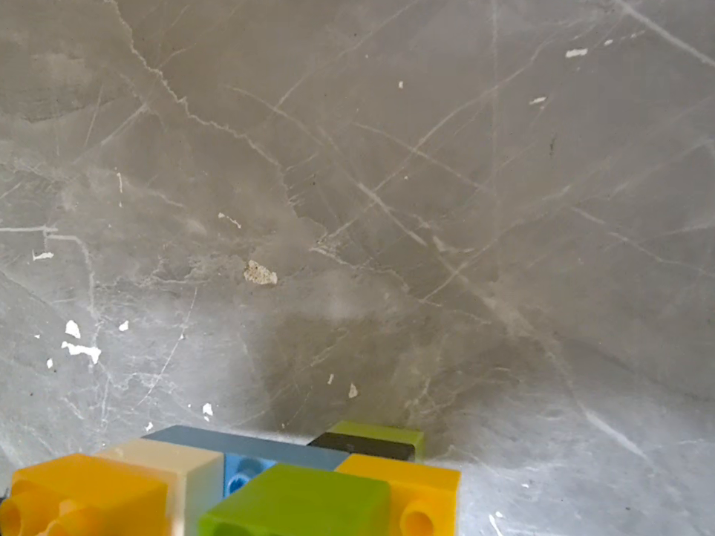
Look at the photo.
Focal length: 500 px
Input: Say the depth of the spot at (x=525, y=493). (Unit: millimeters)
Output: 160 mm.
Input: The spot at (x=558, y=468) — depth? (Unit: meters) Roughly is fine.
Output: 0.16 m.
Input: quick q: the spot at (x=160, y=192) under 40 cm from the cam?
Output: Yes.
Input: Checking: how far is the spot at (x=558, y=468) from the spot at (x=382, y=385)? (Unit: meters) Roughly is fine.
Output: 0.06 m.
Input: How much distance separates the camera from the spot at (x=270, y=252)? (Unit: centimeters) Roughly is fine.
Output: 18 cm.
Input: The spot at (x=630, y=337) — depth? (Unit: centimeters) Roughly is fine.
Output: 16 cm.
